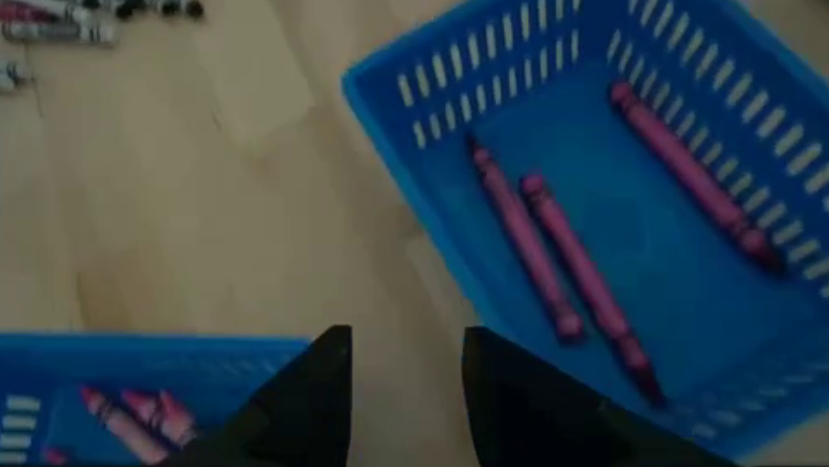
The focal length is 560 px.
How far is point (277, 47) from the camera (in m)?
0.269
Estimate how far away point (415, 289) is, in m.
0.217
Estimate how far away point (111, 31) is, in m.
0.292
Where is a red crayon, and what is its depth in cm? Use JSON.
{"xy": [660, 137], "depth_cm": 20.4}
